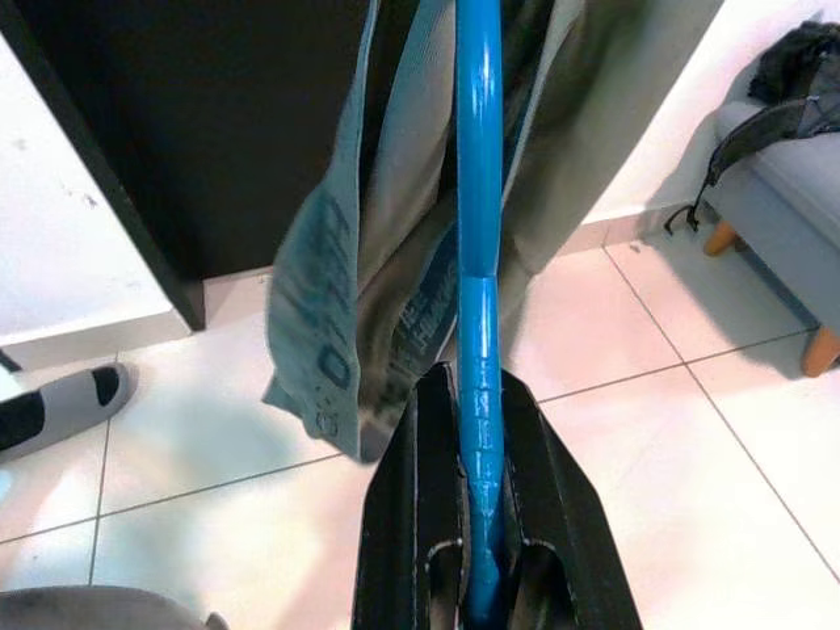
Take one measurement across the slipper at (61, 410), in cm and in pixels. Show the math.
True size ≈ 10.2 cm
Opposite edges: (51, 383), (71, 436)
Size in pixels = √((71 - 51)² + (436 - 383)²) = 57 px
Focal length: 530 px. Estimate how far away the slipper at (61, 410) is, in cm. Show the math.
Distance = focal length · true size / size in pixels = 530 · 10.2 / 57 = 94.8 cm
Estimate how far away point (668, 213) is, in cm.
117.9
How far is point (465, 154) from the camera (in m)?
0.09
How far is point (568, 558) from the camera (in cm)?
6.3
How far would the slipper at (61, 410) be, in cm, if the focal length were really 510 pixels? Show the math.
Distance = focal length · true size / size in pixels = 510 · 10.2 / 57 = 91.3 cm
